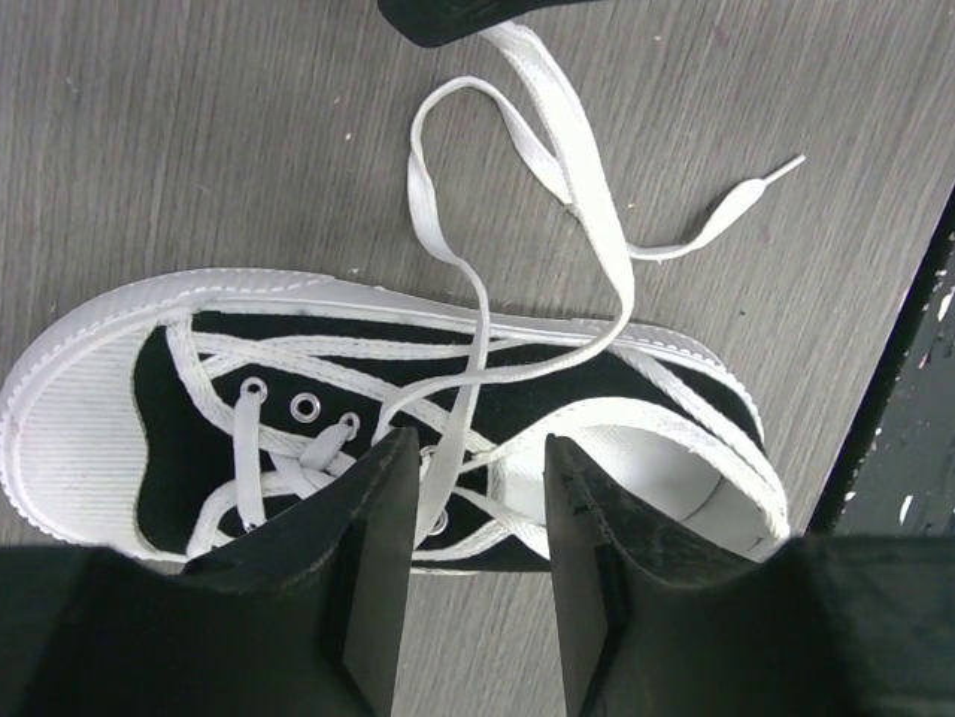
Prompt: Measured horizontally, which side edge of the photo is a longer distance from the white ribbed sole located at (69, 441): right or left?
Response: right

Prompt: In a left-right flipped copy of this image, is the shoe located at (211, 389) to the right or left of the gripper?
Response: right

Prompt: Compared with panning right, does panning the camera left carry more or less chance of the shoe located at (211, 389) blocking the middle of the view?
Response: more

